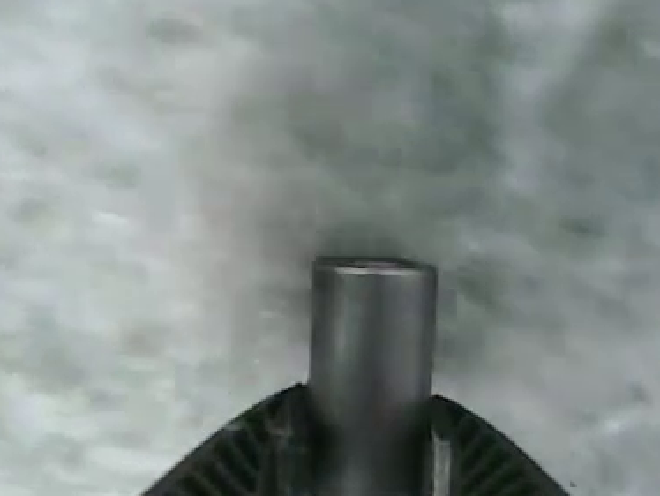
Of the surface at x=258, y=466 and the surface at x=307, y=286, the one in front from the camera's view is the surface at x=258, y=466.
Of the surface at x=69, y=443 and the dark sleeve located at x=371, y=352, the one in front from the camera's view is the dark sleeve located at x=371, y=352.
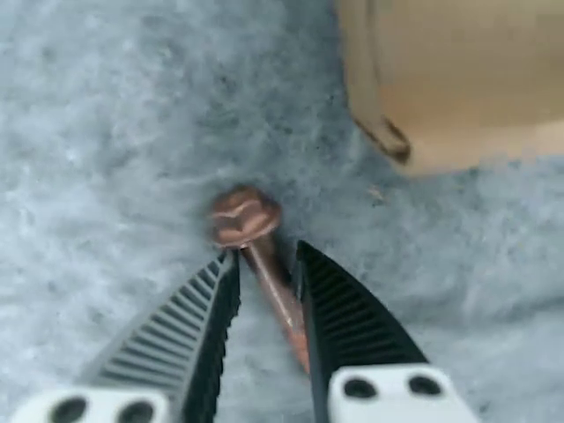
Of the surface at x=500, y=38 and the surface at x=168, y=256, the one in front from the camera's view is the surface at x=500, y=38.
